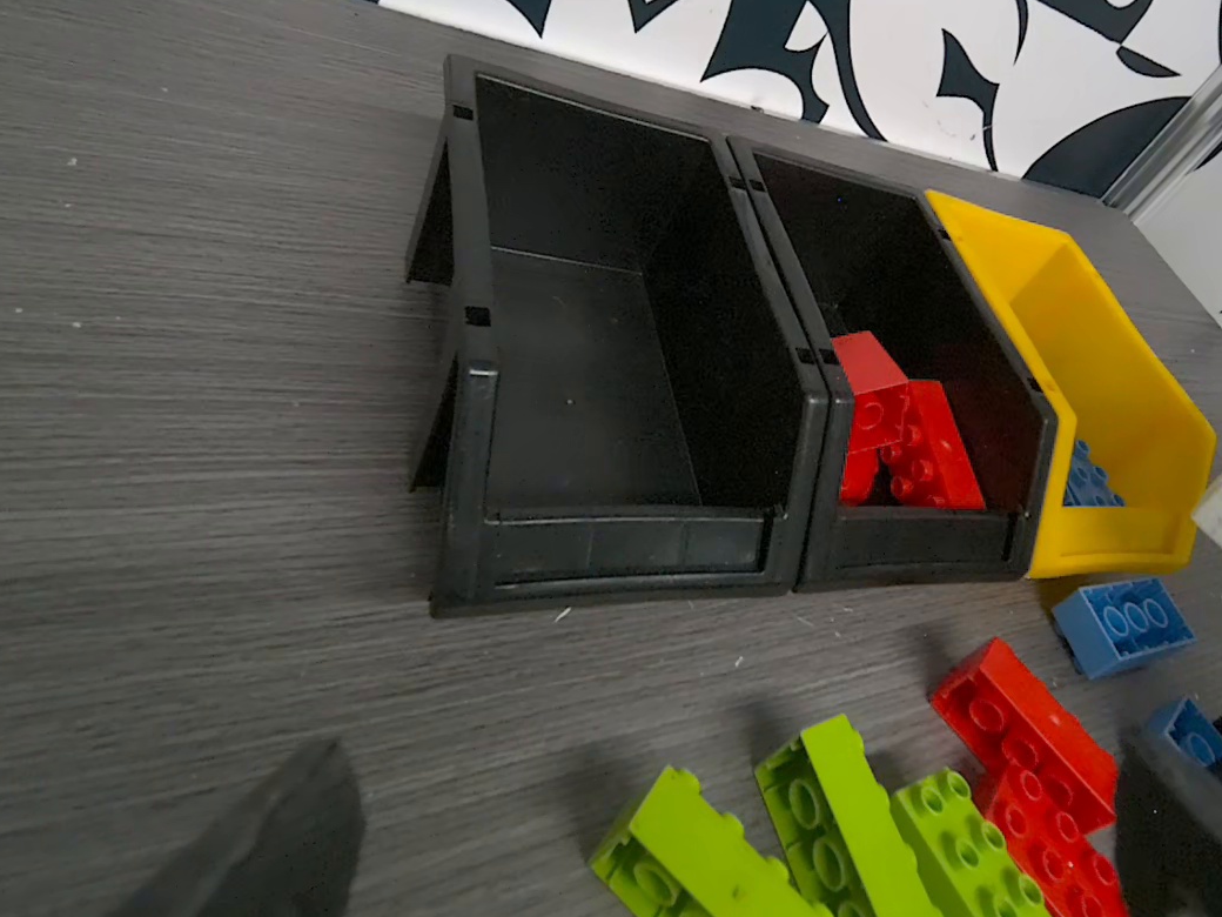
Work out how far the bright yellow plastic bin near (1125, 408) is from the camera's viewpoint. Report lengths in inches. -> ~16.6 inches
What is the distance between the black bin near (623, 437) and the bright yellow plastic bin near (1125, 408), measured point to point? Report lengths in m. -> ~0.274 meters
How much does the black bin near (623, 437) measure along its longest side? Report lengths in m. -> ~0.191 meters
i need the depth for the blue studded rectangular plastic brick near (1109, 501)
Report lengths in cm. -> ~41.3 centimeters
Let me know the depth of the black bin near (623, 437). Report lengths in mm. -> ~323 millimeters
